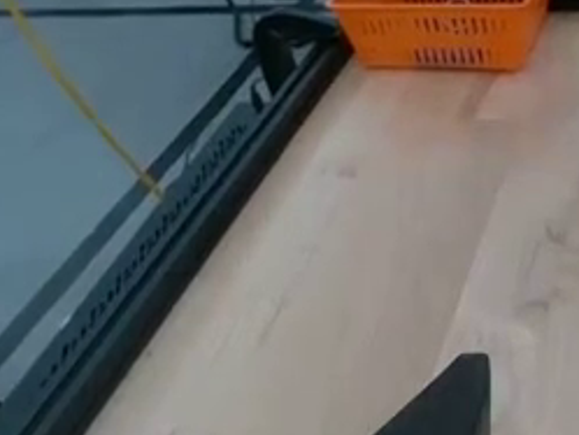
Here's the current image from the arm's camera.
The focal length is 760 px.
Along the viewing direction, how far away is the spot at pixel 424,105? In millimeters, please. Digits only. 526
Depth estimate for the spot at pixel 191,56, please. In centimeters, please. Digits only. 284.8
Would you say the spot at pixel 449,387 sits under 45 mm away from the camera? No
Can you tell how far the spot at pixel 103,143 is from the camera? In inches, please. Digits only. 100.1
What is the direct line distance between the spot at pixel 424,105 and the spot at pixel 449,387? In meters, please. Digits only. 0.454
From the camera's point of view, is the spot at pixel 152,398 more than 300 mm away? Yes
